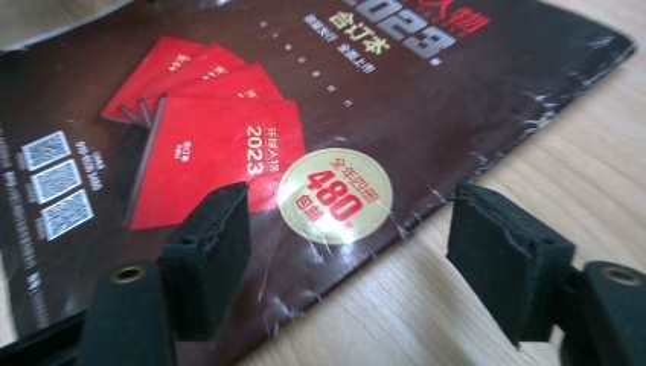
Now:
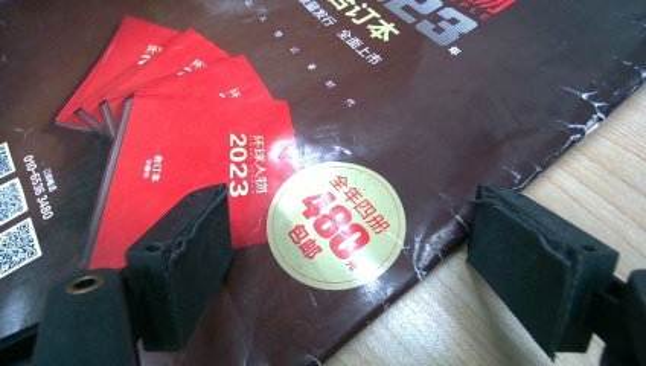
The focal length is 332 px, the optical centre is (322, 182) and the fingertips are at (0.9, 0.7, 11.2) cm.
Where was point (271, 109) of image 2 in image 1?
[282, 107]
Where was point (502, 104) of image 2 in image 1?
[473, 104]
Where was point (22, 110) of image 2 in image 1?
[74, 106]
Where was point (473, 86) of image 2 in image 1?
[450, 90]
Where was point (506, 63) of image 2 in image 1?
[474, 70]
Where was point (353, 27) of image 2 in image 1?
[350, 43]
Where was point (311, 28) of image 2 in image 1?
[315, 43]
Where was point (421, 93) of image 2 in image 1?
[407, 95]
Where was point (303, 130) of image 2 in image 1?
[309, 124]
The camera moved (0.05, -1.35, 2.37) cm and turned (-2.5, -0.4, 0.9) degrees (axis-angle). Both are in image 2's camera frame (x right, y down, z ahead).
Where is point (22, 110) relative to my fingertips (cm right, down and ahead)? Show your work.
In image 1: (74, 106)
Lens distortion: small
With the camera's turn undone = (74, 106) rotated by (2.5, 0.4, -0.9) degrees = (74, 95)
Parallax in x = 74 - 22 = 52 px
Pixels from centre = 74 - 322 = -248 px
Depth = (focal length * move right - pixels from centre * move ahead) / parallax = (332 * 0.05 - (-248) * 2.37) / 52 = (16.6 - (-587.76)) / 52 = 604.36 / 52 = 11.6 cm
Right of the camera = (x - centre x) * depth / focal length = (22 - 322) * 11.6 / 332 = -10.5 cm
Down from the camera = (y - centre y) * depth / focal length = (110 - 182) * 11.6 / 332 = -2.5 cm
From the fingertips = (right, down, depth) - fingertips = (-10.5, -2.5, 11.6) - (0.9, 0.7, 11.2) = (-11.4, -3.2, 0.4) cm
Between the fingers? no
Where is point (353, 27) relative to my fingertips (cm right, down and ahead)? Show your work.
In image 1: (350, 43)
Lens distortion: small
With the camera's turn undone = (350, 43) rotated by (2.5, 0.4, -0.9) degrees = (351, 25)
Parallax in x = 351 - 353 = -2 px, too small to triangulate
Depth ~ 14.8 cm
Right of the camera = (x - centre x) * depth / focal length = (353 - 322) * 14.8 / 332 = 1.4 cm
Down from the camera = (y - centre y) * depth / focal length = (27 - 182) * 14.8 / 332 = -6.9 cm
From the fingertips = (right, down, depth) - fingertips = (1.4, -6.9, 14.8) - (0.9, 0.7, 11.2) = (0.5, -7.6, 3.6) cm
Between the fingers? no
